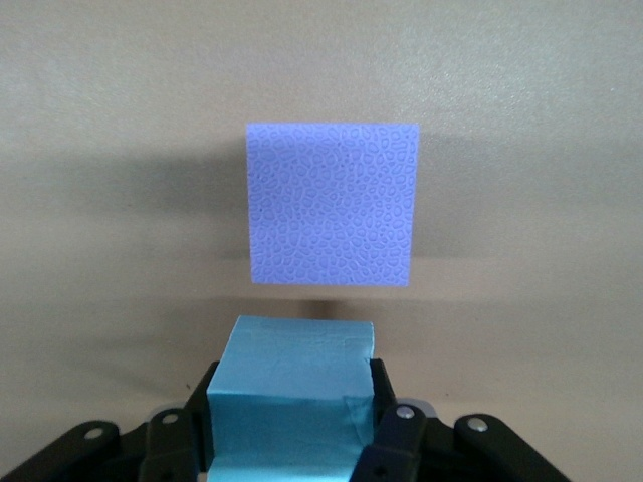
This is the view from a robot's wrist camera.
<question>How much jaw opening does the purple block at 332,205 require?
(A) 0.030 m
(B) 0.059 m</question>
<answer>B</answer>
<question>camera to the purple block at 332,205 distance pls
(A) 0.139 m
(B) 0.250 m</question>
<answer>A</answer>
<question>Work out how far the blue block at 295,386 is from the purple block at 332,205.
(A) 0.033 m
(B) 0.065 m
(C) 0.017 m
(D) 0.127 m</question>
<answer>B</answer>
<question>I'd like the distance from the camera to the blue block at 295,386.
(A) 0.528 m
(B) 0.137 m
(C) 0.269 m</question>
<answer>B</answer>
